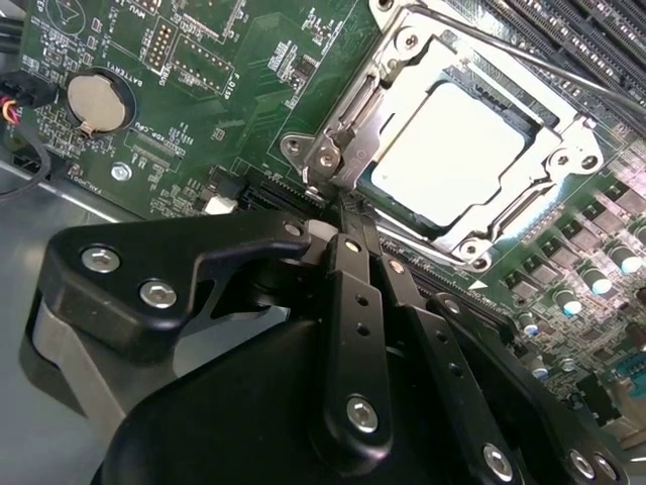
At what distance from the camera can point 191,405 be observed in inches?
2.32

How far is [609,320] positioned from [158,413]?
0.21 m

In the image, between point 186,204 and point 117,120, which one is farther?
point 186,204

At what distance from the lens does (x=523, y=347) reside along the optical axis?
0.18 meters

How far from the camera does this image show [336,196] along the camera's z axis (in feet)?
0.50

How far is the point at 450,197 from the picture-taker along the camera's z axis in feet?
0.49

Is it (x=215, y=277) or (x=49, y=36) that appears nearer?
(x=215, y=277)

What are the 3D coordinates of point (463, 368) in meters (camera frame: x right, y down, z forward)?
(0.031, 0.027, 0.086)

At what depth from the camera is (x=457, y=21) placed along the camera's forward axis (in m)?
0.12

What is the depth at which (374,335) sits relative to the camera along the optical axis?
0.08 m

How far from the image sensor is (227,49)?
0.434ft

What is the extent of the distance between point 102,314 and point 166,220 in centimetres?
2.9

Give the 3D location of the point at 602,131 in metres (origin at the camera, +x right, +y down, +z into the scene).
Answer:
(0.099, -0.038, 0.140)

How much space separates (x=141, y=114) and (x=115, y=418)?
4.63 inches

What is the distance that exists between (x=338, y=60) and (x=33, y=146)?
0.11m

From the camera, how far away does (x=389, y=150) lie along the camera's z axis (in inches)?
5.53

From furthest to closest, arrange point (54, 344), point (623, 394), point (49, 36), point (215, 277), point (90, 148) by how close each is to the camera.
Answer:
point (623, 394), point (90, 148), point (49, 36), point (215, 277), point (54, 344)

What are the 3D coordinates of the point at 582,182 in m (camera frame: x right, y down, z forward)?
(0.099, -0.022, 0.150)

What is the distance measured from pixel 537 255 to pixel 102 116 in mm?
179

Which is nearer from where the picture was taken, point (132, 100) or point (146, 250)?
point (146, 250)

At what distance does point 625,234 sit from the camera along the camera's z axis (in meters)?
0.16

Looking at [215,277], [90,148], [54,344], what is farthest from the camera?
[90,148]
